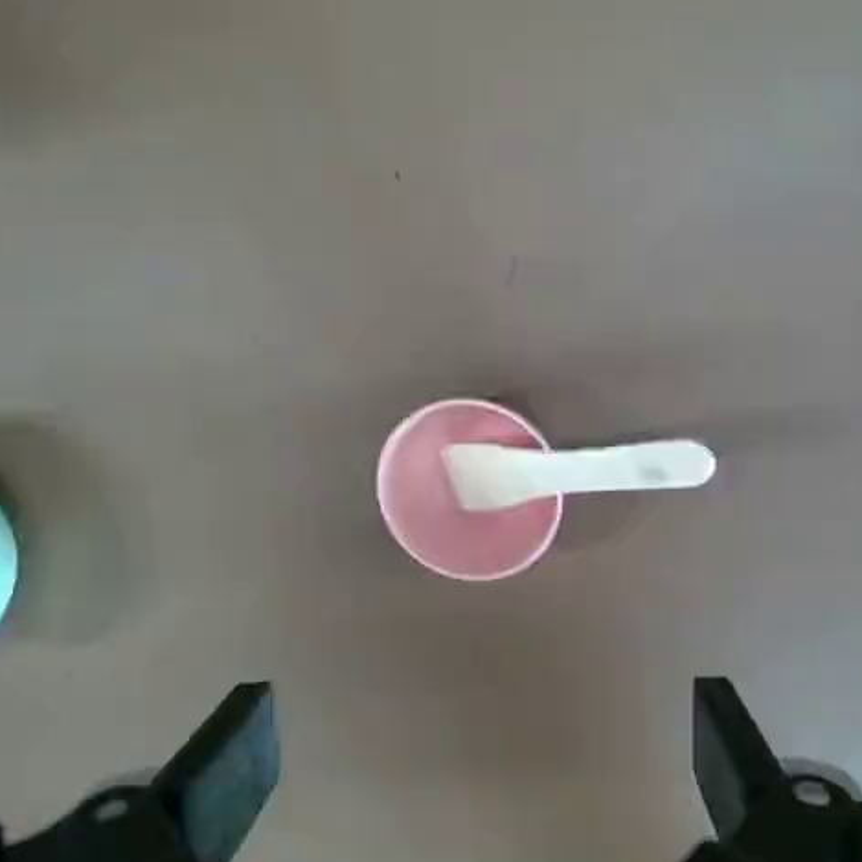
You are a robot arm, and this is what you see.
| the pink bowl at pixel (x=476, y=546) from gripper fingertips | 326 millimeters. |
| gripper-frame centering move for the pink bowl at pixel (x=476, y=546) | Left by 28 millimeters, down by 58 millimeters. |
